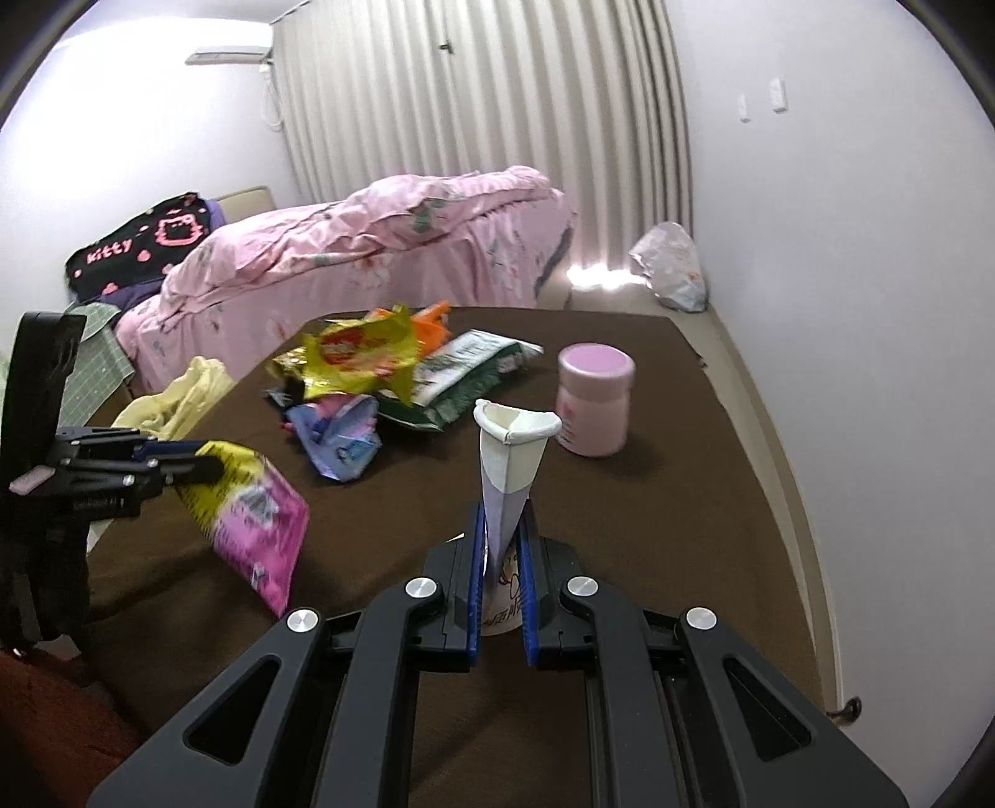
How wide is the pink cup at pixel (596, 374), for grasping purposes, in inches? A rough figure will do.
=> 2 inches
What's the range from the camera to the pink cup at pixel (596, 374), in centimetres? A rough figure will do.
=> 24 centimetres
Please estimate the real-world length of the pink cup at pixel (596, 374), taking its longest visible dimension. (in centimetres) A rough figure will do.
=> 8 centimetres
